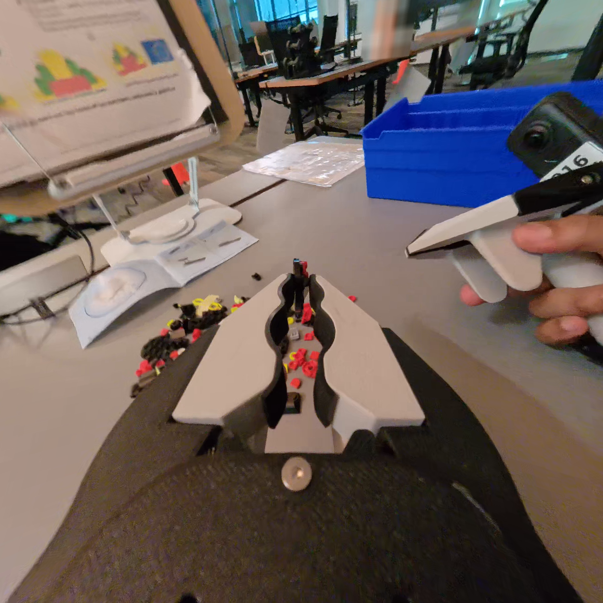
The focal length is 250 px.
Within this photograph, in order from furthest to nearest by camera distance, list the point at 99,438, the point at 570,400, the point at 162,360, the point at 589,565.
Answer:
the point at 162,360 → the point at 99,438 → the point at 570,400 → the point at 589,565

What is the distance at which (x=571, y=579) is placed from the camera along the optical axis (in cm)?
12.8

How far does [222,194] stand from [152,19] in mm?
274

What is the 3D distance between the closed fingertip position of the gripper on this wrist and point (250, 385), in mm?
90

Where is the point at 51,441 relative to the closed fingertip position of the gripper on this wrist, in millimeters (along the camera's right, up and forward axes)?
(-215, -135, 66)

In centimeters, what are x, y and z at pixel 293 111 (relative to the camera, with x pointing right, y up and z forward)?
(-6.7, 165.2, 219.7)

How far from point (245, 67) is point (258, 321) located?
604.7 cm

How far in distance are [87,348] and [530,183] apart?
1.852ft

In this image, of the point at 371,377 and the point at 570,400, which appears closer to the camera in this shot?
the point at 371,377

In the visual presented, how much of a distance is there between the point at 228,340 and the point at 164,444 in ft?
0.118

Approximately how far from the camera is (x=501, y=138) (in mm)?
293

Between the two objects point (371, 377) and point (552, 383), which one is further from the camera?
point (552, 383)

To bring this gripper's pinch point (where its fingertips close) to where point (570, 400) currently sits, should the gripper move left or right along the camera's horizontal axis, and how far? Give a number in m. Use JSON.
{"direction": "right", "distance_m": 0.194}

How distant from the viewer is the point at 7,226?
1.976 m

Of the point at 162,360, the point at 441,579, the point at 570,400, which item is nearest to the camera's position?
the point at 441,579

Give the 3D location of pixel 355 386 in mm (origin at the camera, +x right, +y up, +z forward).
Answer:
(15, -24, 72)

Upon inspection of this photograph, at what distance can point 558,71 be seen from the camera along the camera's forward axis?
332.9 cm

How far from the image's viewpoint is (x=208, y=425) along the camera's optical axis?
0.207ft

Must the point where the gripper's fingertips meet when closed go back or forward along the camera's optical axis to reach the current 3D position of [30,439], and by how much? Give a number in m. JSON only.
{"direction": "forward", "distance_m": 0.070}

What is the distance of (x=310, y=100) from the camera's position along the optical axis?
2445 millimetres

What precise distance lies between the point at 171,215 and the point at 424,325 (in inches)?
19.45

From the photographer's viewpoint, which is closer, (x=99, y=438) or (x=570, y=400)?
(x=570, y=400)

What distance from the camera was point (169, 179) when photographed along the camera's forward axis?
1.774 metres

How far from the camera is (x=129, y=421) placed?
0.063 metres

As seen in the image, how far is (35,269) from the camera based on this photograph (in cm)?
44.4

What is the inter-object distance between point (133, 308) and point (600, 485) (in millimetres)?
445

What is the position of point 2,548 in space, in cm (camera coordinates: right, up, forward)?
(-20.2, -16.7, 17.1)
